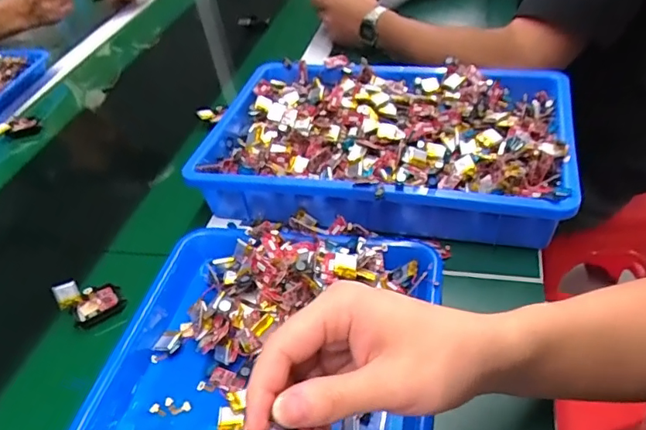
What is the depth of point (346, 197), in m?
0.54
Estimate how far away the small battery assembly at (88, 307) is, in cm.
48.1
